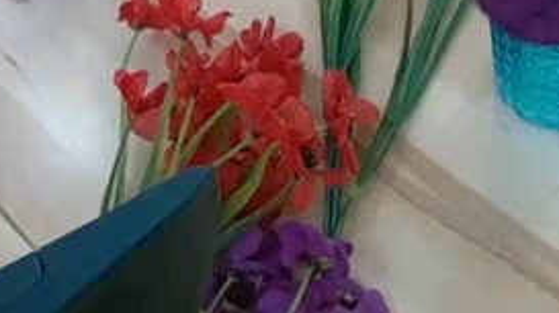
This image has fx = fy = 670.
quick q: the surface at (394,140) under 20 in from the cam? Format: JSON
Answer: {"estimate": true}
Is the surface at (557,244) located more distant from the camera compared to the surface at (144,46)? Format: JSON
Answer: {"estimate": false}
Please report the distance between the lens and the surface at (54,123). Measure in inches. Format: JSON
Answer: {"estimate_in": 14.1}
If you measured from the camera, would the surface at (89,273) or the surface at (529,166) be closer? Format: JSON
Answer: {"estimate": "surface at (89,273)"}
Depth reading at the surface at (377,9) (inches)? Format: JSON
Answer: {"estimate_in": 12.2}
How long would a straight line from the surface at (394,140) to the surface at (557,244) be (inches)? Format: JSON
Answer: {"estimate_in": 3.2}
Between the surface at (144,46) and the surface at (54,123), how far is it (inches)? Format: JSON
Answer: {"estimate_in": 2.3}
